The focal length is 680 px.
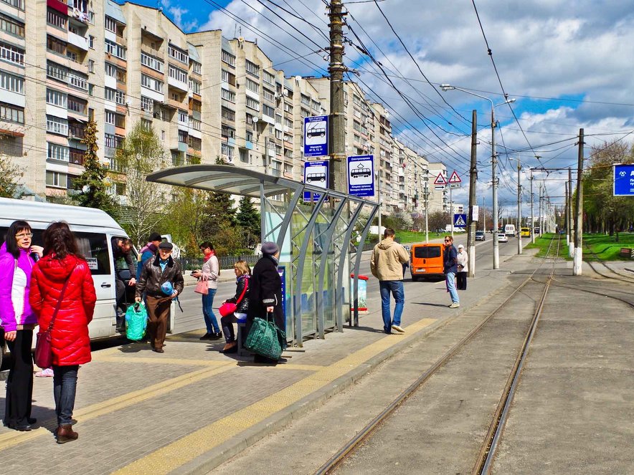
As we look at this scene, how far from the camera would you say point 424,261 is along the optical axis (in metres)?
33.6

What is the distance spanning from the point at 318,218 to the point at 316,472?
6706 mm

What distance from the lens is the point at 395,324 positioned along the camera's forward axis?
12.6 meters

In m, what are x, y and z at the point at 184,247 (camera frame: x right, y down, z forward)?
(-9.25, 0.70, 47.08)

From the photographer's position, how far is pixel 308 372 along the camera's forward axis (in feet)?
27.6

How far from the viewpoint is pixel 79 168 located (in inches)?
1967

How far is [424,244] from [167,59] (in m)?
36.3

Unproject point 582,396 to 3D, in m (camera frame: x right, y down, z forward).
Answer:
(2.80, 1.69, 7.38)

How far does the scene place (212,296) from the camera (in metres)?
11.1

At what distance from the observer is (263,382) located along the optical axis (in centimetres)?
780

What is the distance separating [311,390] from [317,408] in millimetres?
397

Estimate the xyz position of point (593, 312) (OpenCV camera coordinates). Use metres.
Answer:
(6.62, 1.79, 16.77)

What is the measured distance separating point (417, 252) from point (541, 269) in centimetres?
1276

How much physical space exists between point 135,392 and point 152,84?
54461mm

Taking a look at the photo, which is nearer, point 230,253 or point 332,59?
point 332,59

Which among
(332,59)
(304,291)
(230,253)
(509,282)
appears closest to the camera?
(304,291)

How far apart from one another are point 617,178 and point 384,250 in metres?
36.4

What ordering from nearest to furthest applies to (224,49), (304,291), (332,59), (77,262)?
1. (77,262)
2. (304,291)
3. (332,59)
4. (224,49)

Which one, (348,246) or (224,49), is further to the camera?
(224,49)

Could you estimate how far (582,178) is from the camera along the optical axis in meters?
35.9

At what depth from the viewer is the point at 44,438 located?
5.44m

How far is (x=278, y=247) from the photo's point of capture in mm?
9516

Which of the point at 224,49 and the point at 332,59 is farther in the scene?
the point at 224,49
